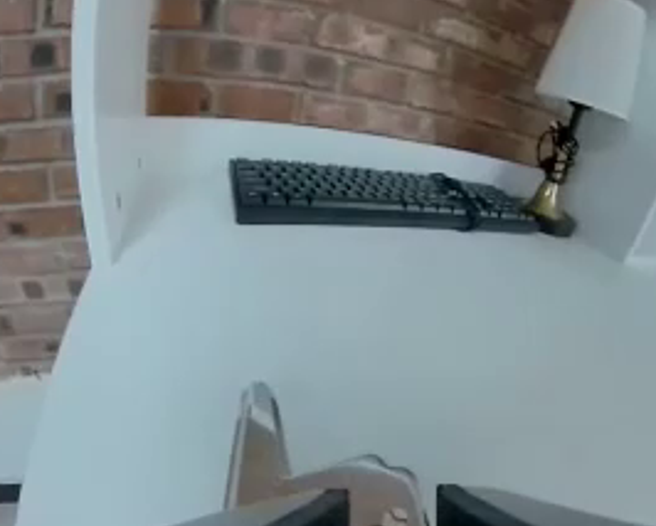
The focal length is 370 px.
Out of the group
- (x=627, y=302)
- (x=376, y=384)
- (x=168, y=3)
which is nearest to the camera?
(x=376, y=384)

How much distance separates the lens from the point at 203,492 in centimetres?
13.9

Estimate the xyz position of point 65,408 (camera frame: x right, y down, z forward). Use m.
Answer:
(-0.135, 0.068, 0.165)

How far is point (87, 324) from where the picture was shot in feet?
0.73

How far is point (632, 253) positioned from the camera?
0.49 metres

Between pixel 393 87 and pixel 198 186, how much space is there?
0.34 m

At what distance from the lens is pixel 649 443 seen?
7.09 inches

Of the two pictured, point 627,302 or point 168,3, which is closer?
point 627,302

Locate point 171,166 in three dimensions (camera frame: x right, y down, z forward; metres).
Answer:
(-0.197, -0.122, 0.464)

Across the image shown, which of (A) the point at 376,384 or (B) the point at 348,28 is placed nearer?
(A) the point at 376,384

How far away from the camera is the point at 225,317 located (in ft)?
0.81

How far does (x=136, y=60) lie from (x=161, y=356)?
31.9 centimetres

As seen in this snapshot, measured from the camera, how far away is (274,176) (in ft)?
1.44

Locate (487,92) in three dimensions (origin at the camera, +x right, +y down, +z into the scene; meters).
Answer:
(0.277, -0.319, 0.620)

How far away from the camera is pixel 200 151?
18.58 inches

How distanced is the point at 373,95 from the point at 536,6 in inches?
14.00

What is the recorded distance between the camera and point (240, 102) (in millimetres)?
534

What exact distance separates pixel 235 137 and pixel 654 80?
633mm

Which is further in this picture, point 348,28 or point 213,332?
point 348,28

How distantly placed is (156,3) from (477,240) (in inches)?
20.50

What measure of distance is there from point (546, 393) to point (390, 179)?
36.0cm

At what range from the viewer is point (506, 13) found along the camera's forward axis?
1.811 ft

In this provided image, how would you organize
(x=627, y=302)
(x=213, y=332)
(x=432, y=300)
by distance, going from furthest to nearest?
(x=627, y=302)
(x=432, y=300)
(x=213, y=332)
